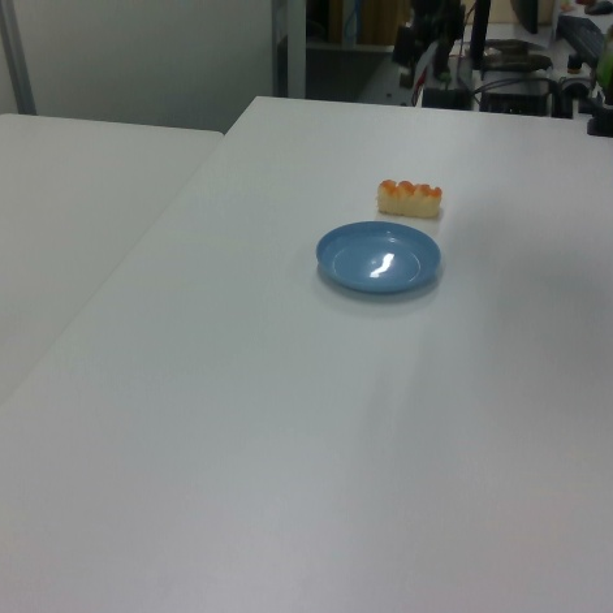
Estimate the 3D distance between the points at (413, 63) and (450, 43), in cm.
9.9
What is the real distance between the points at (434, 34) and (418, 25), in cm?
3.2
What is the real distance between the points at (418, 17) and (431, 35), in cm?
3.5
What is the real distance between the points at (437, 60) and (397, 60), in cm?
12.2
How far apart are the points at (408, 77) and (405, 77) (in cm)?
0.4
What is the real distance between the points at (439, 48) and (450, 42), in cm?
2.4
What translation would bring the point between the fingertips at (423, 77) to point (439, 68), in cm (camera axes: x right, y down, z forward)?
3.1, -2.1, 2.1
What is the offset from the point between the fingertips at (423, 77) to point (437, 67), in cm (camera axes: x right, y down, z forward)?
2.9, -2.3, 2.1
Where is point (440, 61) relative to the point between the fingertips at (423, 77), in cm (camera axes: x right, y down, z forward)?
3.1, -2.9, 1.3
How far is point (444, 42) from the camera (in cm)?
126.1
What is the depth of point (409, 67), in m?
1.211
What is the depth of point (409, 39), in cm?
117.2
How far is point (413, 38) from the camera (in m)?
1.172
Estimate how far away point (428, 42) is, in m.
1.198
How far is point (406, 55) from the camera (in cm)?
118.5
